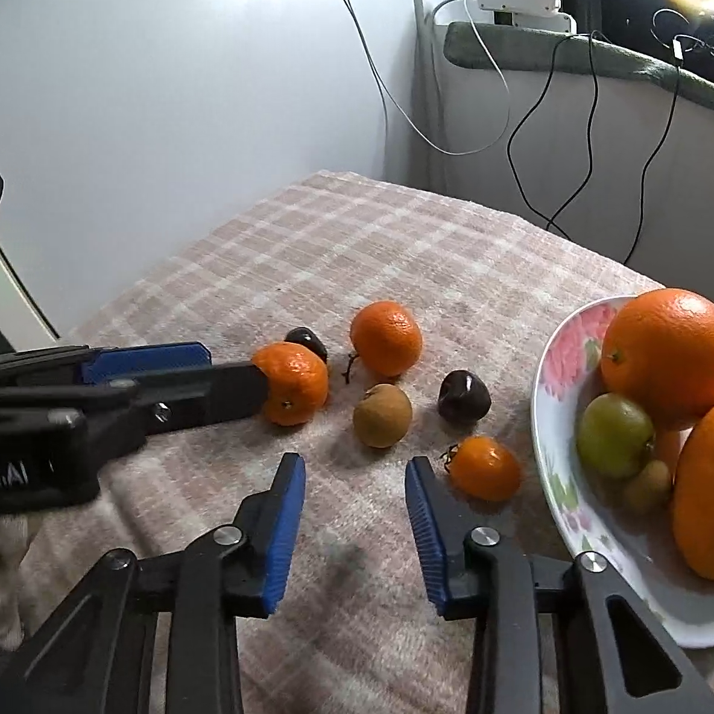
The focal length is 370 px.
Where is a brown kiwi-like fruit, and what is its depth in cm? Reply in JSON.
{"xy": [382, 414], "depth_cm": 15.2}
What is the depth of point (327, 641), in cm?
10.9
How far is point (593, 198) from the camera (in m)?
0.405
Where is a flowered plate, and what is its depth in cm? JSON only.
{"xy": [559, 377], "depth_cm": 14.2}
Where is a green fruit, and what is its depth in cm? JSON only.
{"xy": [614, 434], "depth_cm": 11.0}
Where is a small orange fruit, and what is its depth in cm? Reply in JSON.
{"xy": [483, 467], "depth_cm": 13.1}
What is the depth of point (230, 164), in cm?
33.8
